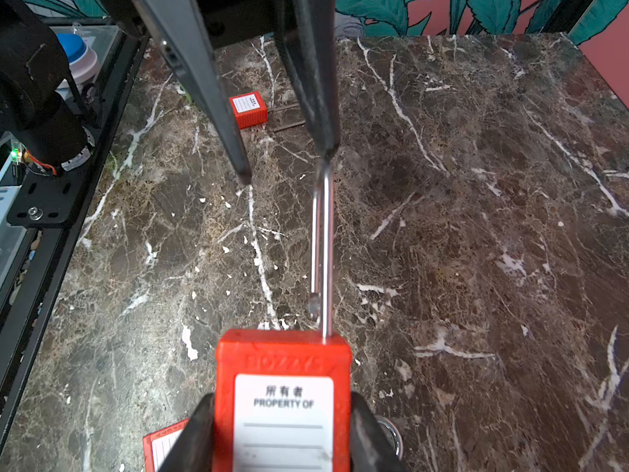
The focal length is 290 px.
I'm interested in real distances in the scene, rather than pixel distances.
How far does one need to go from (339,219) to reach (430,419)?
0.626 feet

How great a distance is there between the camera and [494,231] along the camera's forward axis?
0.347 meters

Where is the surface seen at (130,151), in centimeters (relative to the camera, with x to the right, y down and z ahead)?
(-23.9, -10.2, 35.0)

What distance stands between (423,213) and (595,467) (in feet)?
0.765

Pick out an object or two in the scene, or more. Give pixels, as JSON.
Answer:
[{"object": "shackle", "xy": [327, 253]}]

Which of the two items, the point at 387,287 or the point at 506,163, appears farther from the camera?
the point at 506,163

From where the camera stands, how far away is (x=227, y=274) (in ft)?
0.945

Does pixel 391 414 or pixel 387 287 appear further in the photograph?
pixel 387 287

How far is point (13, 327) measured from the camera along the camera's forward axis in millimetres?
239

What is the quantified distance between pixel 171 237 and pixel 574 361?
397 millimetres

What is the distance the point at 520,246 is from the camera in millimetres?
341

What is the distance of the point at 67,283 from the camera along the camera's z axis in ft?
0.866

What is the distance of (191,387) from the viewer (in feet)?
0.777

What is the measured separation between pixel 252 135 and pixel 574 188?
39.4 centimetres

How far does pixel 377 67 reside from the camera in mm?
475

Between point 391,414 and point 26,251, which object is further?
point 26,251

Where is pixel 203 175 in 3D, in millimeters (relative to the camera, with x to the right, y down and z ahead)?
(-138, -69, 344)

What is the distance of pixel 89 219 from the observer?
30.0 cm
